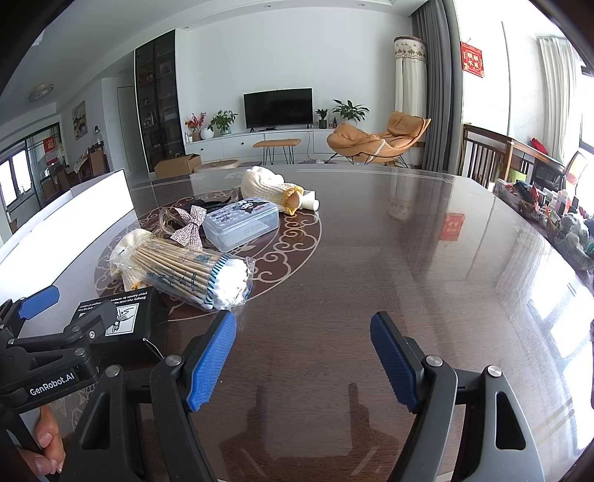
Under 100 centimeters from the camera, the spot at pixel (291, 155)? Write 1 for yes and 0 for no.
0
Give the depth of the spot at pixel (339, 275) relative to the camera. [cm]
Approximately 23.1 centimeters
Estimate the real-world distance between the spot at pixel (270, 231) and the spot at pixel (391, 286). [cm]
Approximately 17.0 centimeters
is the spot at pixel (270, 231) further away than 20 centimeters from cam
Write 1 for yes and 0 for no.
1
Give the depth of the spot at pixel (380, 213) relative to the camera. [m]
Approximately 0.343 meters
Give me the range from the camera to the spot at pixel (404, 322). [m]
Approximately 0.177 meters
